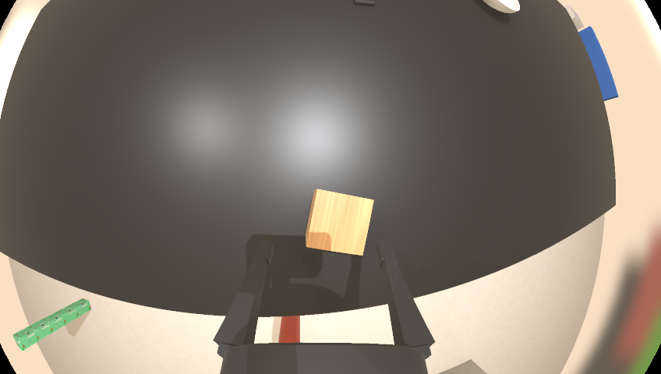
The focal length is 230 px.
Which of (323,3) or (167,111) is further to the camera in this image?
(323,3)

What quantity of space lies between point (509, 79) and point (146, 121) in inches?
17.30

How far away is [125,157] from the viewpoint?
162 mm

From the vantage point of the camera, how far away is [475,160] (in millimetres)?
207

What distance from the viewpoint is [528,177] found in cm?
22.0

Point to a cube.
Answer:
(338,222)

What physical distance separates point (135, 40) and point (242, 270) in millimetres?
299

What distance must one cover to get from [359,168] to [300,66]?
10.8 cm

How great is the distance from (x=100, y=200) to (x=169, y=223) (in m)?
0.105

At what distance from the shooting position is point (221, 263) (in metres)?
0.175

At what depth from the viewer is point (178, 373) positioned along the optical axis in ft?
3.205

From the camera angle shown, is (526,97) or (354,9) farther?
(526,97)

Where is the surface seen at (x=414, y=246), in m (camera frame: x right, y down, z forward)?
(0.078, 0.055, 0.196)

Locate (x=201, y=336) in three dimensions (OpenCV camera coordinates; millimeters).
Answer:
(-788, 912, 1023)

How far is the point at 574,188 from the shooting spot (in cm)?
24.3

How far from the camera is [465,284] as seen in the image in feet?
4.064

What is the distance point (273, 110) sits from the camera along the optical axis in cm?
18.3
